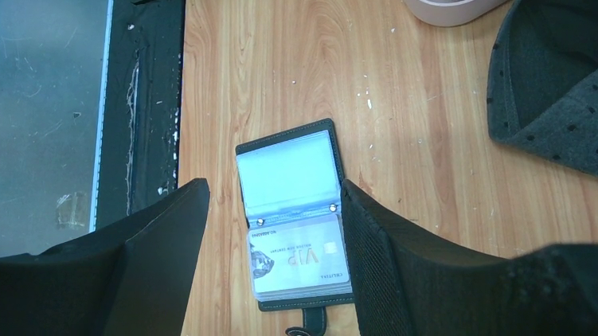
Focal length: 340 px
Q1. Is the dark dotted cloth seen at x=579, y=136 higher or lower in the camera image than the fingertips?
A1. higher

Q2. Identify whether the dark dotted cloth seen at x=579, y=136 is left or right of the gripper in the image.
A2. right

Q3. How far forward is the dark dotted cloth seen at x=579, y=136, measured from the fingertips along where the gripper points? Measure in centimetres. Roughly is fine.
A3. 6 centimetres

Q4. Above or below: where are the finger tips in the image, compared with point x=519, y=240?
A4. above

